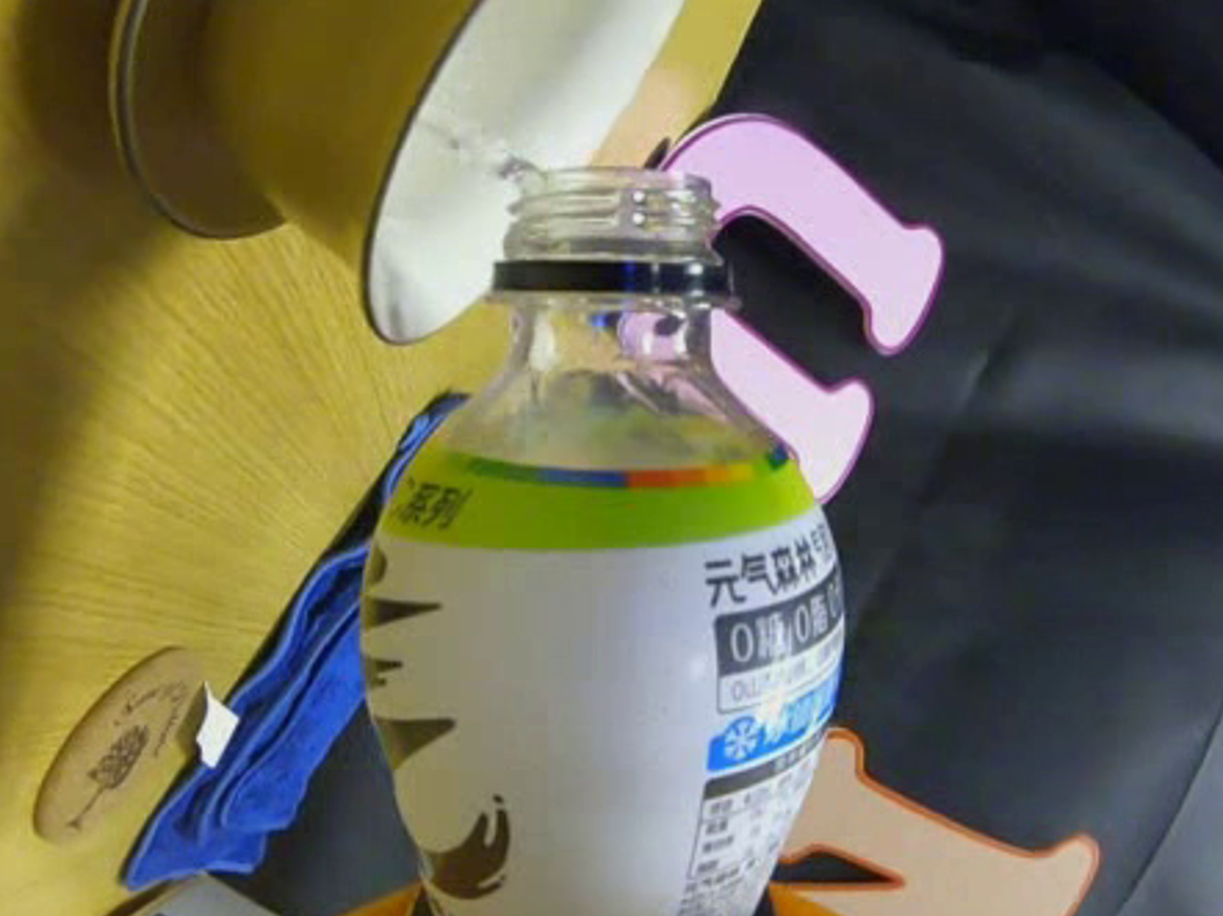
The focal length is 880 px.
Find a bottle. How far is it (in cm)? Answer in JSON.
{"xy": [599, 596], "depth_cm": 8.6}
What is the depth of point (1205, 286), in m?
0.652
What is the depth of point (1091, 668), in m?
0.649
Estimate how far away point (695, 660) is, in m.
0.087
